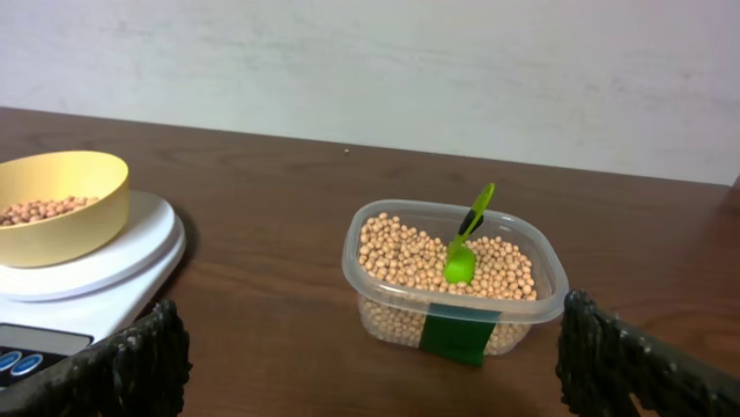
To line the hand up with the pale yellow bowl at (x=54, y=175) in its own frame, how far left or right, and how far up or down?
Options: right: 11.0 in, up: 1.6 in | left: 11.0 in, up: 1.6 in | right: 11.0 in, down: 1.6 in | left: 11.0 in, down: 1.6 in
left: 11.0 in, down: 1.6 in
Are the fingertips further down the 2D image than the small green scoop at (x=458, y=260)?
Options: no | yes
yes
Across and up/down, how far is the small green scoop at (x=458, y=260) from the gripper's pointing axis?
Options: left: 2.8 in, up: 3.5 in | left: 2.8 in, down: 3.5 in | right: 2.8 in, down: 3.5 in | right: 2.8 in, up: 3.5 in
right: 2.8 in, down: 3.5 in
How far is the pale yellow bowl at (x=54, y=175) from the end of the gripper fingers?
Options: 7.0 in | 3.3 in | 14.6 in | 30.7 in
14.6 in
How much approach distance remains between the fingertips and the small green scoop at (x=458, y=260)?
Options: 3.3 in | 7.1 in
7.1 in
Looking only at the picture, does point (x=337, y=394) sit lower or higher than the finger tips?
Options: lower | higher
lower
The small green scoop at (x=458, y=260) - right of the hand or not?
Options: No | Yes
Yes
